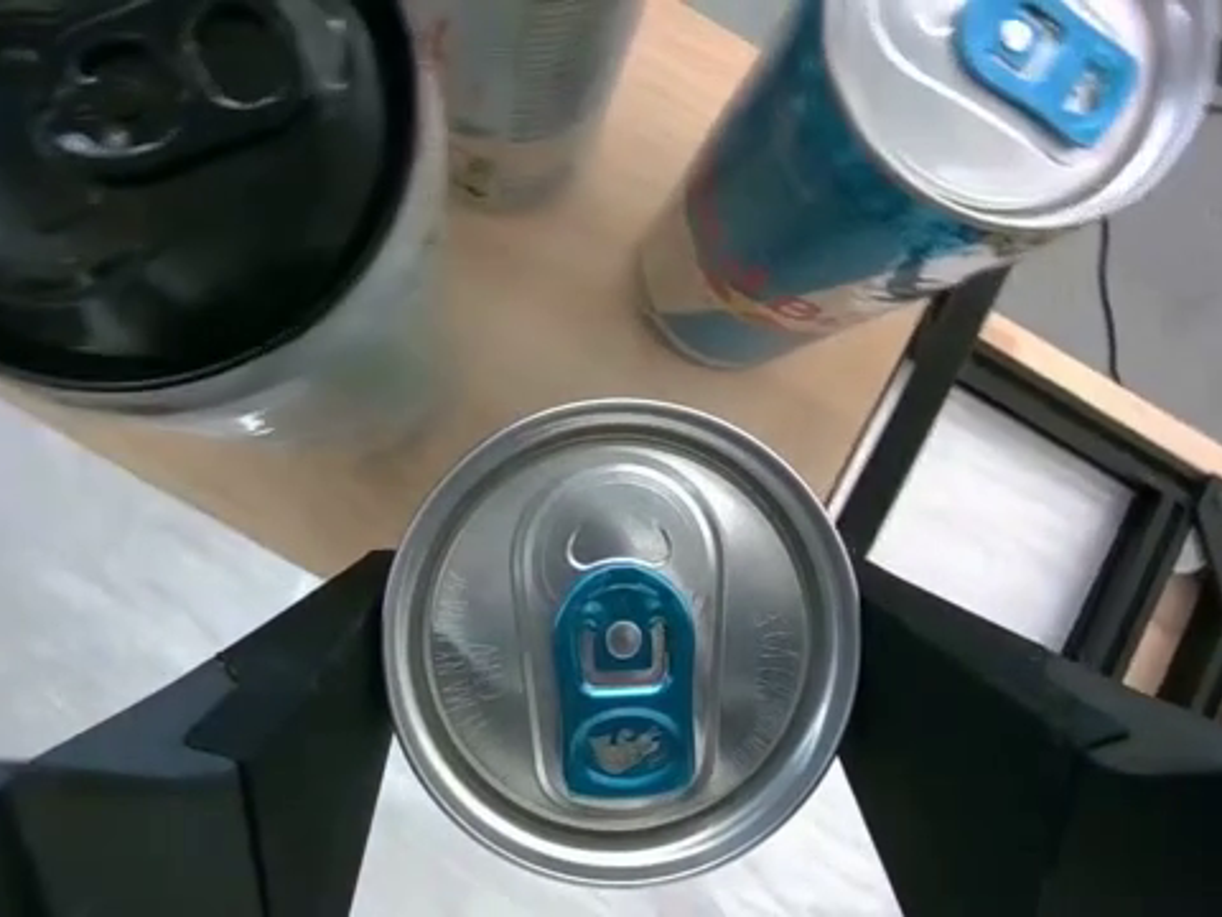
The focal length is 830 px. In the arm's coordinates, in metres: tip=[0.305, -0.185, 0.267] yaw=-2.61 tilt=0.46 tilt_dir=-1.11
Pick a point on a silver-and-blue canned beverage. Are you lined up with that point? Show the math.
Silver-and-blue canned beverage: pixel (622, 635)
Where the gripper would land: (626, 599)
Gap right in the picture ≈ -0.002 m
Gap up in the picture ≈ -0.002 m
Picture right, in the arm's axes = (cos(yaw), sin(yaw)) = (cos(-2.61), sin(-2.61)) = (-0.862, -0.507)
Picture up, in the arm's axes = (-sin(yaw), cos(yaw)) = (0.507, -0.862)
Move = gap right * picture right + gap up * picture up = -0.002 * (-0.862, -0.507) + (-0.002) * (0.507, -0.862) = (0.001, 0.003) m
Target = tip + move = (0.305, -0.185) + (0.001, 0.003) = (0.306, -0.182) m
Length of the move = sqrt(0.001^2 + 0.003^2) = 0.003 m
Lined up (within 0.02 m)? 0.003 < 0.02, so yes
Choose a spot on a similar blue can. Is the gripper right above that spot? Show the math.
Similar blue can: pixel (958, 154)
Where the gripper would land: (626, 599)
Gap right in the picture ≈ 0.043 m
Gap up in the picture ≈ 0.057 m
Picture right, in the arm's axes = (cos(yaw), sin(yaw)) = (cos(-2.61), sin(-2.61)) = (-0.862, -0.507)
Picture up, in the arm's axes = (-sin(yaw), cos(yaw)) = (0.507, -0.862)
Move = gap right * picture right + gap up * picture up = 0.043 * (-0.862, -0.507) + 0.057 * (0.507, -0.862) = (-0.008, -0.071) m
Target = tip + move = (0.305, -0.185) + (-0.008, -0.071) = (0.297, -0.256) m
Length of the move = sqrt((-0.008)^2 + (-0.071)^2) = 0.071 m
Lined up (within 0.02 m)? 0.071 >= 0.02, so no
